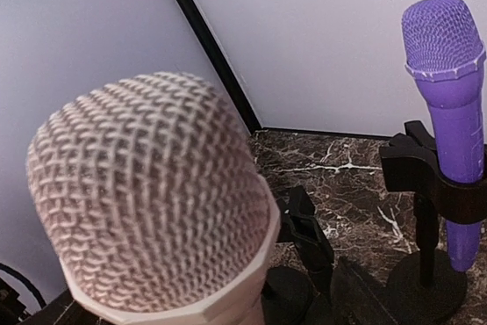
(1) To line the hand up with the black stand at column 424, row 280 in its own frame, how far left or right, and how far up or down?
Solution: Shift 23.4 centimeters to the right and 18.9 centimeters down.
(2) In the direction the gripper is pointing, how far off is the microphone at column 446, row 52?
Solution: About 5.8 centimeters along the axis.
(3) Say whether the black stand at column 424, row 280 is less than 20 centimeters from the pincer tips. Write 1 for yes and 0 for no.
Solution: 0
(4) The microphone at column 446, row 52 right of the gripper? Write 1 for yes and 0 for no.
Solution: 1
